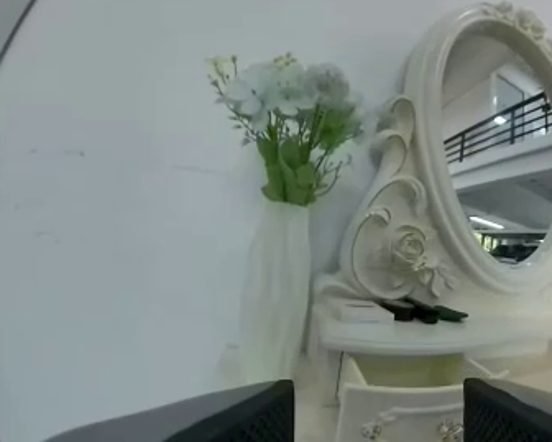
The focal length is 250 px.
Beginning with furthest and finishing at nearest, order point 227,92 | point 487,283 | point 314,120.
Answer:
point 487,283 → point 314,120 → point 227,92

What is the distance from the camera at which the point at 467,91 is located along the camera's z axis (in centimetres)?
38.4

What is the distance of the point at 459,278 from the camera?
0.31m

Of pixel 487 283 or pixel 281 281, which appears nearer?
pixel 281 281

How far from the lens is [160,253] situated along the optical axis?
1.273ft

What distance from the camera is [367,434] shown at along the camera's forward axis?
0.14 meters

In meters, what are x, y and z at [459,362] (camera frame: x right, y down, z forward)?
(0.190, 0.156, 0.190)

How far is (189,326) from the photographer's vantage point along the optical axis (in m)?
0.38

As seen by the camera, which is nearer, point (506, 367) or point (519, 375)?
point (519, 375)

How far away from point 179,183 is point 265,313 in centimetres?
24.8

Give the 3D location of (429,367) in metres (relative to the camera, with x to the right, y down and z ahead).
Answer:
(0.161, 0.165, 0.209)

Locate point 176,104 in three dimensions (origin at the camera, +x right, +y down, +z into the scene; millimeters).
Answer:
(-162, -180, 400)

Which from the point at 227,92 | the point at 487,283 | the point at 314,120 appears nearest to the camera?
the point at 227,92

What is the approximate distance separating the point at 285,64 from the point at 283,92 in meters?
0.04

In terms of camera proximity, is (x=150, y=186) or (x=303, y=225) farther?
(x=150, y=186)

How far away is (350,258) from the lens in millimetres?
320

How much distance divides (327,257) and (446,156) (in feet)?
0.79

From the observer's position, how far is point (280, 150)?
235 mm

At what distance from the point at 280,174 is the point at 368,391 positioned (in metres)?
0.20

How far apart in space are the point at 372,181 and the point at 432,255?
0.15m

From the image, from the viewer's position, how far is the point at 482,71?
0.39 meters

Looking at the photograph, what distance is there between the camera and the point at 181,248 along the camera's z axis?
1.266 feet

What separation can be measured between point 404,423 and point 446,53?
0.53m
